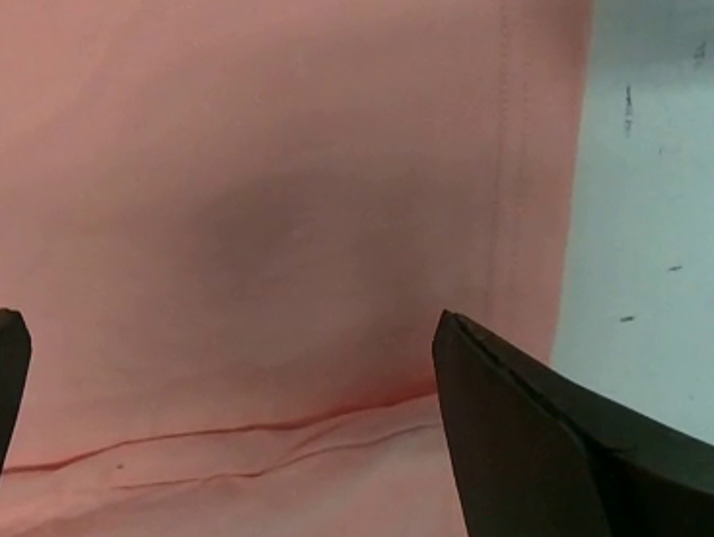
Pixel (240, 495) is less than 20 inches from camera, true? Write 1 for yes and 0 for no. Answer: 1
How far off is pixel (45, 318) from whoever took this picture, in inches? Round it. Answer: Its depth is about 9 inches.
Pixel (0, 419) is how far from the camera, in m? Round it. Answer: Its depth is about 0.13 metres.
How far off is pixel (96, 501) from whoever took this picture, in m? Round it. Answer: Around 0.27 metres.
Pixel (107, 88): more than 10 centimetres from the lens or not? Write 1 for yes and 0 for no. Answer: 1
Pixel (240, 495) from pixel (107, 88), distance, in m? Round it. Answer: Best guess: 0.15 metres.
